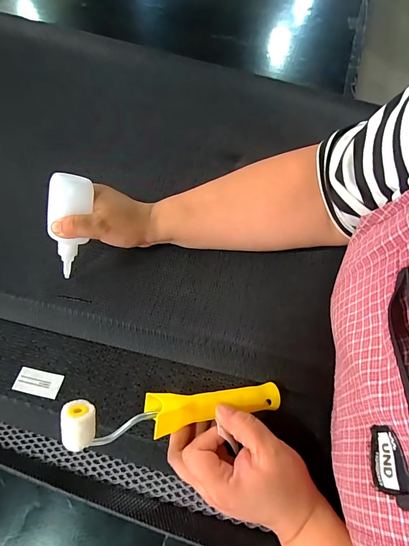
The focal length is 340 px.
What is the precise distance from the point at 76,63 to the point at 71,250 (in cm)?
31.9

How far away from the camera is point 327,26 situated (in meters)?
0.765

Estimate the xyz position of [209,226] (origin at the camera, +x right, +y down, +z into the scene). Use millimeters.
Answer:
(5, -53, 383)

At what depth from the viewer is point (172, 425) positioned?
28.7cm

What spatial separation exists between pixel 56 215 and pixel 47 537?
32.8 centimetres

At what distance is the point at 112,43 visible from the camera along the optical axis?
0.564 m

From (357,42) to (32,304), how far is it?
838mm

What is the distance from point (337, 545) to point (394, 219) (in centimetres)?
25.1

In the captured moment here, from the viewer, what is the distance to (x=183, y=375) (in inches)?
14.63

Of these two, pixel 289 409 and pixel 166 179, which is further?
pixel 166 179

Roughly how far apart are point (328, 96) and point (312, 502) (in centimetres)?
56.0

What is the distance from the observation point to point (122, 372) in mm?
376

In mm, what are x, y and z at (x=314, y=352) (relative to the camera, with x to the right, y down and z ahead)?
(120, 87, 365)

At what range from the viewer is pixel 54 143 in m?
0.492

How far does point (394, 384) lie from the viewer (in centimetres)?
20.0

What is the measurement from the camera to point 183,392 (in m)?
0.364

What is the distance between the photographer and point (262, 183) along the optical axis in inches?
14.55

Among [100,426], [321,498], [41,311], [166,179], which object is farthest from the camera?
[166,179]

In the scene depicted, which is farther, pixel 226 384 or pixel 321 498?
pixel 226 384

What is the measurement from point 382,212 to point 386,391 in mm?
138

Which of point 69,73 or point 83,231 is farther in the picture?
point 69,73

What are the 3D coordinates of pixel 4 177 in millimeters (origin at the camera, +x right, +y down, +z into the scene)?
(-279, -133, 475)

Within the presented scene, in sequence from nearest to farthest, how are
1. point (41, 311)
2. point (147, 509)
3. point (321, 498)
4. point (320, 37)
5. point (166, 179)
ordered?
point (321, 498) → point (147, 509) → point (41, 311) → point (166, 179) → point (320, 37)
